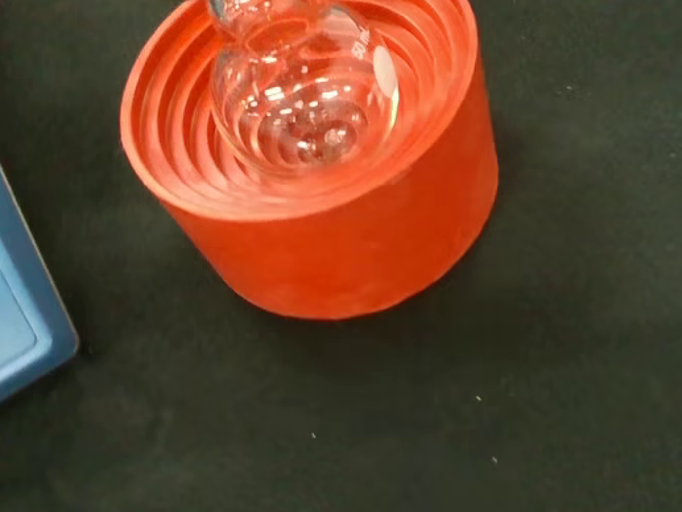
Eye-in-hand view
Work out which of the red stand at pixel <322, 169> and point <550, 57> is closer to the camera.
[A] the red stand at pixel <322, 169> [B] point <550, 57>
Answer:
A
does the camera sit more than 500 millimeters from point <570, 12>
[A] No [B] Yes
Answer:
A
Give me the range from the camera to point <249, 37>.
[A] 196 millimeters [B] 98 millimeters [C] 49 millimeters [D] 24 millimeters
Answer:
A
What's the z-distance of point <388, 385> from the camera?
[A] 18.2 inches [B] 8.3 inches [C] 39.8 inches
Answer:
B
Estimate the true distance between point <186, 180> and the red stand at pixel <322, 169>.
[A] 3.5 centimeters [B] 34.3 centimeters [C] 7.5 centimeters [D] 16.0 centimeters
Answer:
A
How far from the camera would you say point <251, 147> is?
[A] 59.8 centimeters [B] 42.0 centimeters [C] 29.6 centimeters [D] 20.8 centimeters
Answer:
D
